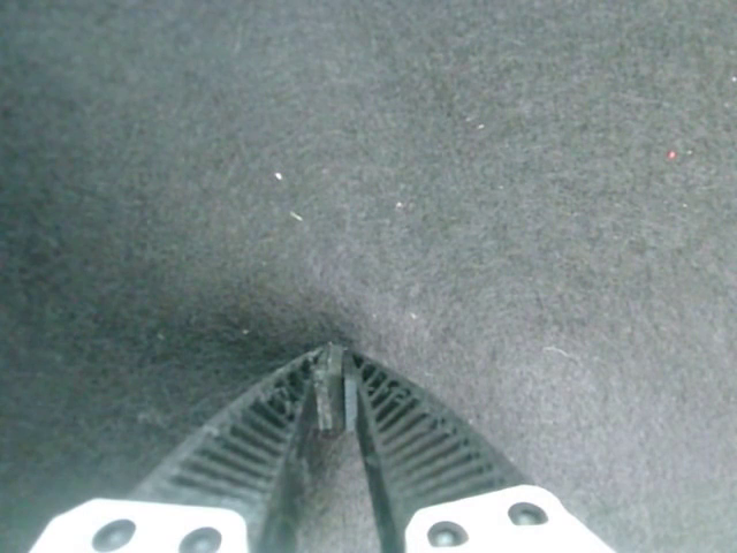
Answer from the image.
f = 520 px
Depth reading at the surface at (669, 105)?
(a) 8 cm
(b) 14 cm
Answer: (b)
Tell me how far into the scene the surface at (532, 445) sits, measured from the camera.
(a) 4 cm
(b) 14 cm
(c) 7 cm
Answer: (b)
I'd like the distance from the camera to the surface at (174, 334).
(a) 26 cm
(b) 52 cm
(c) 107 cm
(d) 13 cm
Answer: (d)
